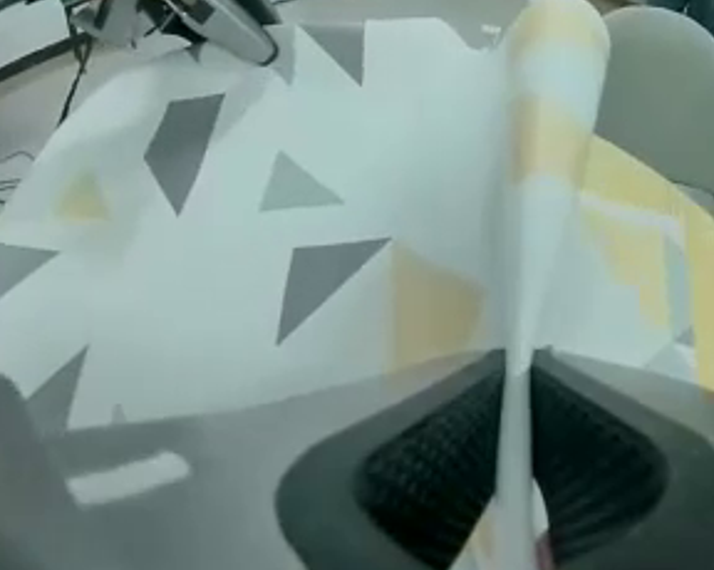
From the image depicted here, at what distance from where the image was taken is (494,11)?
189.5 cm

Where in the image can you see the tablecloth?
(521,472)

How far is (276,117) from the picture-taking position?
0.280m

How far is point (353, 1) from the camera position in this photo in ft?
6.879

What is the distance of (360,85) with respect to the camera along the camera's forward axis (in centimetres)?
26.9

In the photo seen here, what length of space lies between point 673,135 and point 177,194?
0.602 m

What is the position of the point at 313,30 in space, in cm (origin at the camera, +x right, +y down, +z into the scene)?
(-5.2, -20.5, 28.4)

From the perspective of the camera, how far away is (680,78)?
12.50 inches

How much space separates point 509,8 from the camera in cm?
191.2

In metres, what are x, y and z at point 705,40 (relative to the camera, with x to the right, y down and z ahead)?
(0.447, -0.313, 0.275)

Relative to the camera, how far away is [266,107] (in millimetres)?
286

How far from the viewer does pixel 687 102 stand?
0.336 metres

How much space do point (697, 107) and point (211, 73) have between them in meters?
0.606
